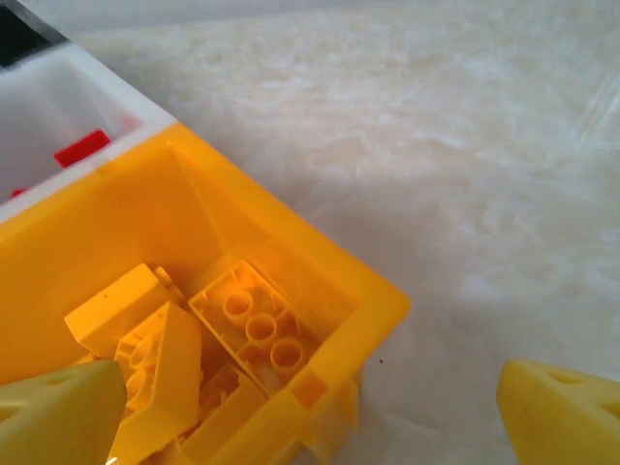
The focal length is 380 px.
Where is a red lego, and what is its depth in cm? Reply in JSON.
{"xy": [82, 147], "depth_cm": 23.0}
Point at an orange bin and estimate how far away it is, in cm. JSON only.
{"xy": [117, 214], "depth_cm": 15.3}
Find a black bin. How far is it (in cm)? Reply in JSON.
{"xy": [19, 33], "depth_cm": 26.8}
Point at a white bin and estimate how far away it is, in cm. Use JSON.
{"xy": [58, 108], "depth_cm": 22.2}
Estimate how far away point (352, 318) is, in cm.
10.3
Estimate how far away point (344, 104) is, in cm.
28.6
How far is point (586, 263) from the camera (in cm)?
18.5
